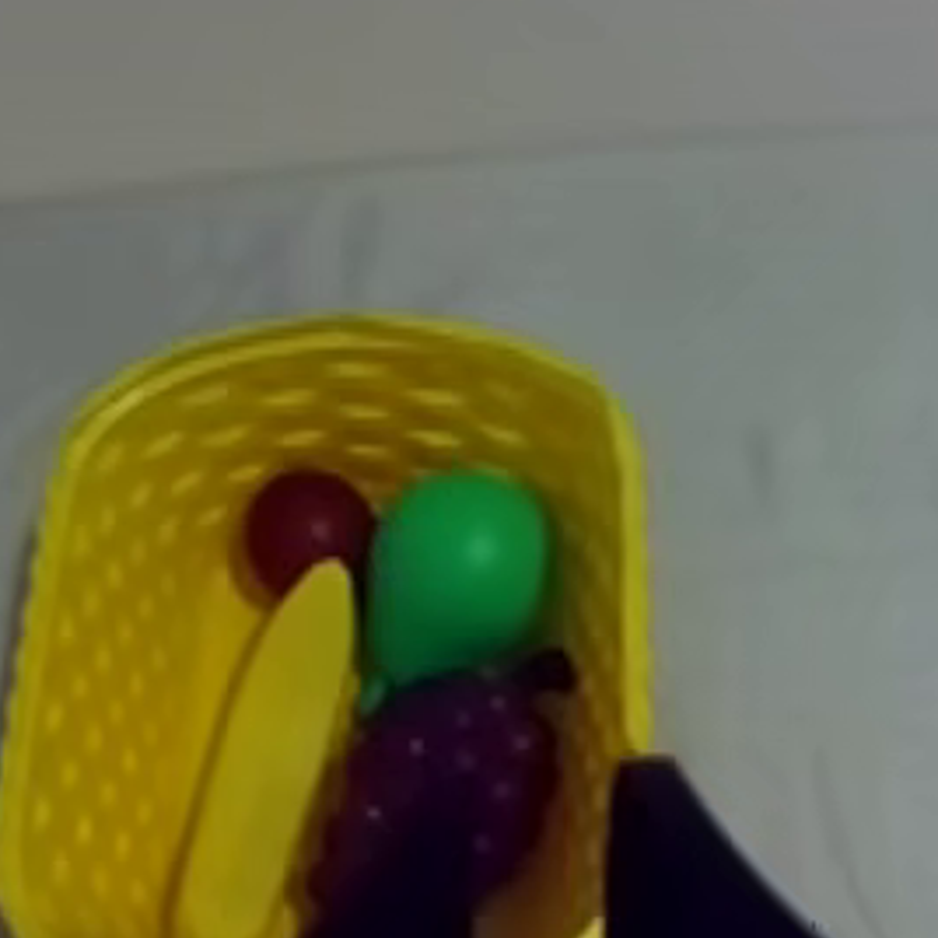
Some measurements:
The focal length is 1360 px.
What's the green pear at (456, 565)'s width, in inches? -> 2.5 in.
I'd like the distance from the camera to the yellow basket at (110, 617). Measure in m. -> 0.433 m.
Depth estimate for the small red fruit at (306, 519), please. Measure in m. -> 0.482 m.
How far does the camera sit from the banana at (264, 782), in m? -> 0.439 m.
